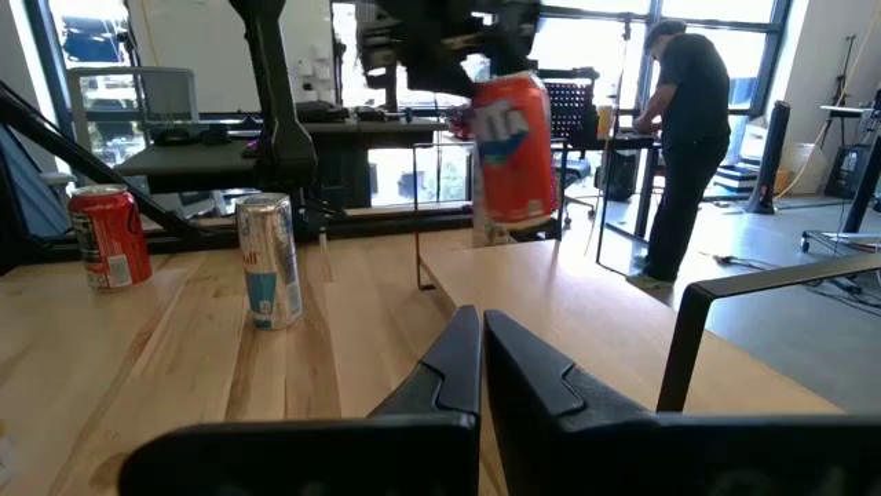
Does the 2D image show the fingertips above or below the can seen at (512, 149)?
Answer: below
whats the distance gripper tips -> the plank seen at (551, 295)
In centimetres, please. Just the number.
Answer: 36.3
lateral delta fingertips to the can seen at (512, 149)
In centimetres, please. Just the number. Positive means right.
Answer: 4.1
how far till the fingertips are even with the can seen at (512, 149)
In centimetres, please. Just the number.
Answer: 28.2
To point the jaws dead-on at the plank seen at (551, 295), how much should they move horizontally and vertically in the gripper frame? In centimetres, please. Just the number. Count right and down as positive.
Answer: 9.2, 14.8
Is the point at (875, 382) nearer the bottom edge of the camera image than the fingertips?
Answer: yes
